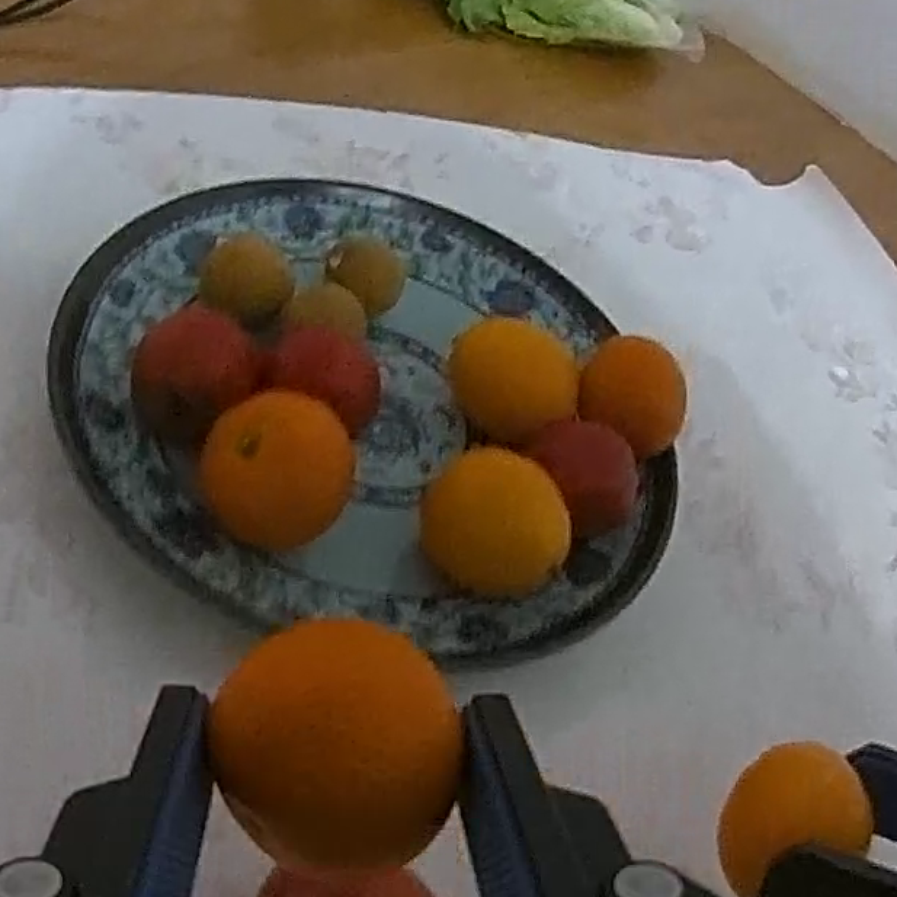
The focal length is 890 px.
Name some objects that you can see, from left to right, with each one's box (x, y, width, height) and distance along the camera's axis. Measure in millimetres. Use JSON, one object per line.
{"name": "blue patterned plate", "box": [48, 179, 629, 488], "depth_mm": 215}
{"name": "red apple", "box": [131, 304, 131, 141], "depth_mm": 206}
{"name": "small brown fruit", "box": [198, 233, 97, 93], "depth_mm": 240}
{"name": "red apple", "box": [266, 326, 116, 110], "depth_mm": 218}
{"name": "small brown fruit", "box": [282, 282, 86, 60], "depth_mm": 240}
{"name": "small brown fruit", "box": [324, 236, 83, 84], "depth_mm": 258}
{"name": "red apple", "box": [526, 419, 112, 119], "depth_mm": 216}

